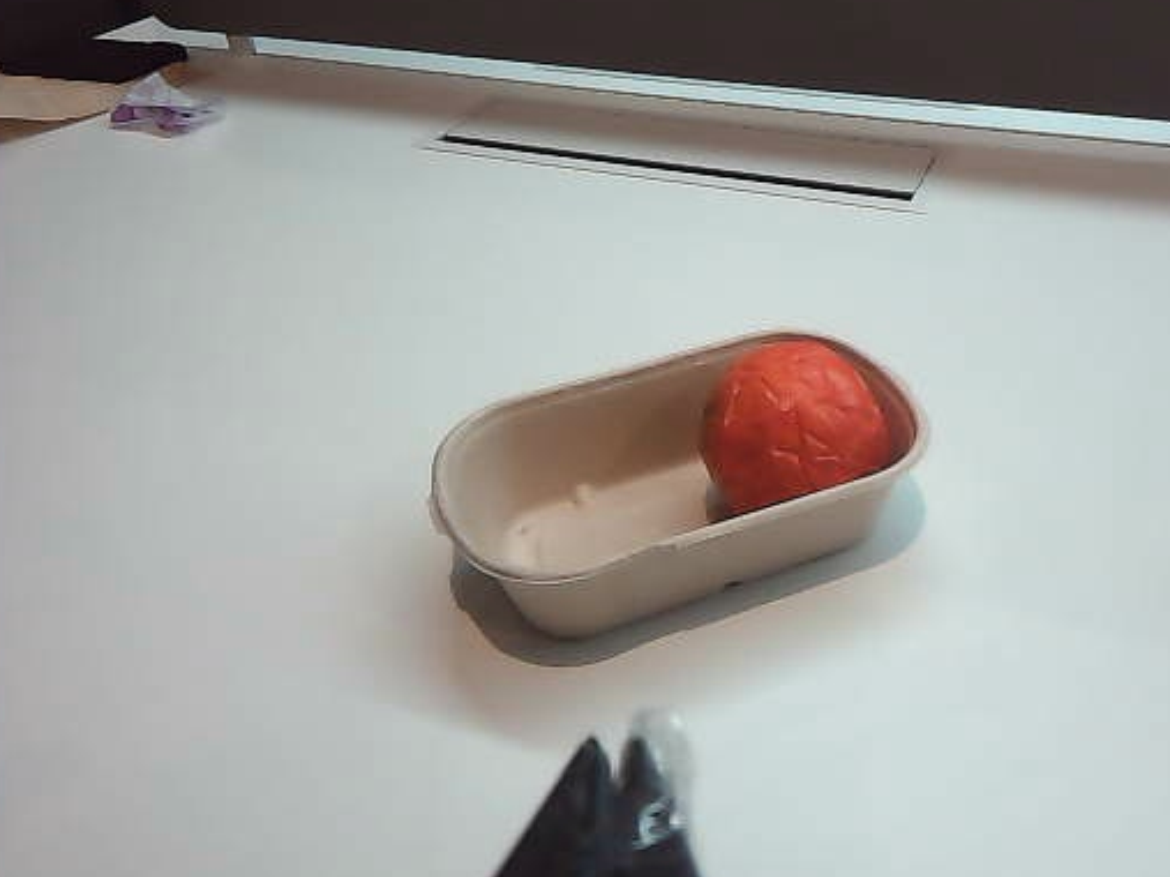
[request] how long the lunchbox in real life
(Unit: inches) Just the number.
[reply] 7.4
